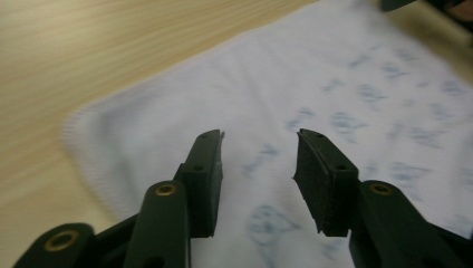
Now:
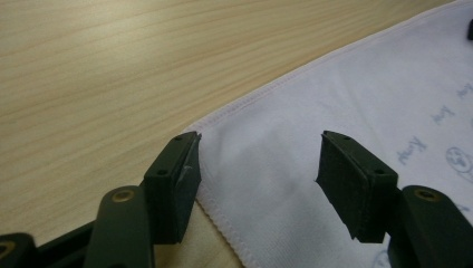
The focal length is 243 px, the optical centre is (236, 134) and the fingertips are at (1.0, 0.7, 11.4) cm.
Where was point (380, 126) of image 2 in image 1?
[274, 100]
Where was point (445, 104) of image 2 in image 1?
[336, 76]
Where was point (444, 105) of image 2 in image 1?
[335, 77]
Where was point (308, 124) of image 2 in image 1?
[200, 105]
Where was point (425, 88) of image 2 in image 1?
[321, 62]
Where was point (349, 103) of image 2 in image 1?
[243, 82]
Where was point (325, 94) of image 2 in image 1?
[217, 76]
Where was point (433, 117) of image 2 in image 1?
[323, 88]
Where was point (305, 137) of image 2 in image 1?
[196, 117]
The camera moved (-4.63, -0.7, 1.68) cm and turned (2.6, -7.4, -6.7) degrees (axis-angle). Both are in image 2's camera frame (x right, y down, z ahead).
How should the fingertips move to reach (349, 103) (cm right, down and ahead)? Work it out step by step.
Match in image 1: (243, 82)
Lens distortion: small
Corrected for the turn = (243, 82) rotated by (-2.6, 7.4, 6.7) degrees = (280, 96)
Disparity in x = 280 - 349 = -69 px
Pixels from centre = 280 - 236 = 44 px
Depth = (focal length × move right - pixels from centre × move ahead) / disparity = (243 × (-4.63) - 44 × 1.68) / (-69) = (-1125.09 - 73.92) / (-69) = -1199.01 / (-69) = 17.4 cm
Right of the camera = (x - centre x) × depth / focal length = (349 - 236) × 17.4 / 243 = 8.1 cm
Down from the camera = (y - centre y) × depth / focal length = (103 - 134) × 17.4 / 243 = -2.2 cm
From the fingertips = (right, down, depth) - fingertips = (8.1, -2.2, 17.4) - (1.0, 0.7, 11.4) = (7.1, -2.9, 6.0) cm
Is that point where the fingertips would close? no
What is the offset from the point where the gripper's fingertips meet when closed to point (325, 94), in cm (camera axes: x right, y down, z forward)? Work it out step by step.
Match in image 1: (217, 76)
Lens distortion: small
Corrected for the turn = (217, 76) rotated by (-2.6, 7.4, 6.7) degrees = (255, 88)
Disparity in x = 255 - 325 = -70 px
Pixels from centre = 255 - 236 = 19 px
Depth = (focal length × move right - pixels from centre × move ahead) / disparity = (243 × (-4.63) - 19 × 1.68) / (-70) = (-1125.09 - 31.92) / (-70) = -1157.01 / (-70) = 16.5 cm
Right of the camera = (x - centre x) × depth / focal length = (325 - 236) × 16.5 / 243 = 6.0 cm
Down from the camera = (y - centre y) × depth / focal length = (94 - 134) × 16.5 / 243 = -2.7 cm
From the fingertips = (right, down, depth) - fingertips = (6.0, -2.7, 16.5) - (1.0, 0.7, 11.4) = (5.0, -3.4, 5.1) cm
Is that point where the fingertips would close? no
